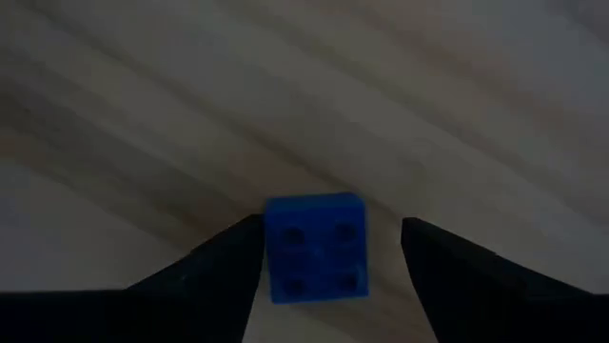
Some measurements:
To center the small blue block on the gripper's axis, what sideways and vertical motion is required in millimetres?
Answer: left: 8 mm, then up: 8 mm
